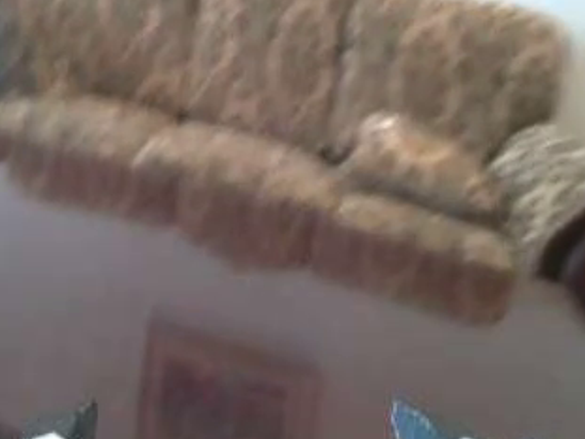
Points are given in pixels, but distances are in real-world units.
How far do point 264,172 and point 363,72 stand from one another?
26.30 inches

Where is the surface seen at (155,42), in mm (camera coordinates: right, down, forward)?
(-524, -502, 2258)

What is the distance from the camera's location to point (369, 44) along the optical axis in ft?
7.434

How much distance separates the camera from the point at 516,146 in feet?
7.119

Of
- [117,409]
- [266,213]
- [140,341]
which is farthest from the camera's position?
[266,213]

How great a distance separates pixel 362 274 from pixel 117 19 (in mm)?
1523

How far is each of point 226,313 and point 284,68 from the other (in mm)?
1521

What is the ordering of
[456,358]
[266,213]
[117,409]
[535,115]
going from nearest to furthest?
[117,409] < [456,358] < [266,213] < [535,115]

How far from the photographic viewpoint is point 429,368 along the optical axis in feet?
2.779

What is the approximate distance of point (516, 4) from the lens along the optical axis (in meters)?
2.523

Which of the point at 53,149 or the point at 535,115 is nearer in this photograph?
the point at 53,149

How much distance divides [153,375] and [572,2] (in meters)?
2.353

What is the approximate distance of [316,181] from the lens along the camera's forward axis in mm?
1837

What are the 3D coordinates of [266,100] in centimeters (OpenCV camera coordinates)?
(-10.6, -32.8, 225.7)

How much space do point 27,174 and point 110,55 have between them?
121.3cm

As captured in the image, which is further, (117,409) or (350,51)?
(350,51)

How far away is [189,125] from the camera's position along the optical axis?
85.49 inches

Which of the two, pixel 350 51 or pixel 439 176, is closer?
pixel 439 176

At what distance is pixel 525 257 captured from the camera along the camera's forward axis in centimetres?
173.5

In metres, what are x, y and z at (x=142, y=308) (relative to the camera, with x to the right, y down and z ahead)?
(-0.198, 0.086, 0.779)

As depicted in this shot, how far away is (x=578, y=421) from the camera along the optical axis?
0.825m

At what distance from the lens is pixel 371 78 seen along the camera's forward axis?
2.261 m

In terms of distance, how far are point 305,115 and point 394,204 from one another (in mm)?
551
